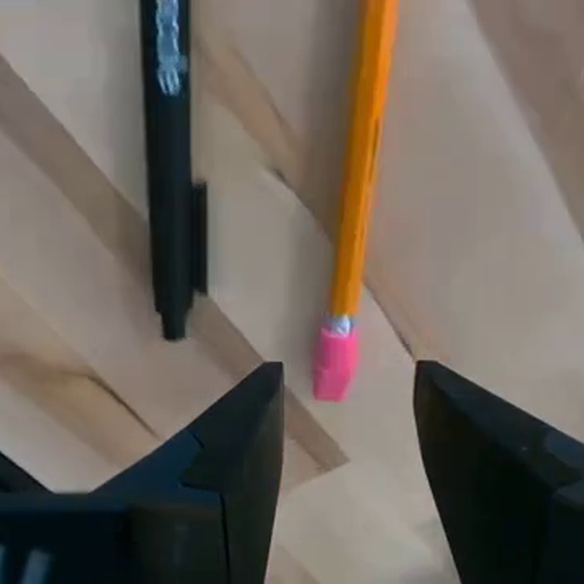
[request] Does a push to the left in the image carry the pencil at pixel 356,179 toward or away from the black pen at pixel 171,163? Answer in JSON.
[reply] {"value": "toward"}
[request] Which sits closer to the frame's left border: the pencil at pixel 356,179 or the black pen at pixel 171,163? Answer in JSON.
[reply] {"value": "the black pen"}
